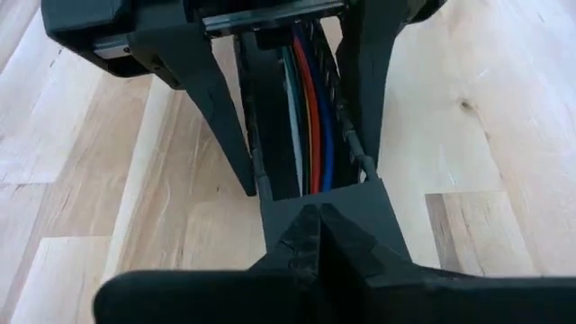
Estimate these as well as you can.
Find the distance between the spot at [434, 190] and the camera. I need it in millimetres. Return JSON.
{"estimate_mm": 150}

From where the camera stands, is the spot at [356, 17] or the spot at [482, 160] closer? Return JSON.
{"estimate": "spot at [356, 17]"}

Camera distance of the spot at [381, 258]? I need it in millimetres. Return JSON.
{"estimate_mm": 65}

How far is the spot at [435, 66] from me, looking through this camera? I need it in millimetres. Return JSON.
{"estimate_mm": 174}

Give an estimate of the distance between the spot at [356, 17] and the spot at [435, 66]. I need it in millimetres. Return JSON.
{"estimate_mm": 82}

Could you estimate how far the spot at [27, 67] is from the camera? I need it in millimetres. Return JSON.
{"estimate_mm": 198}

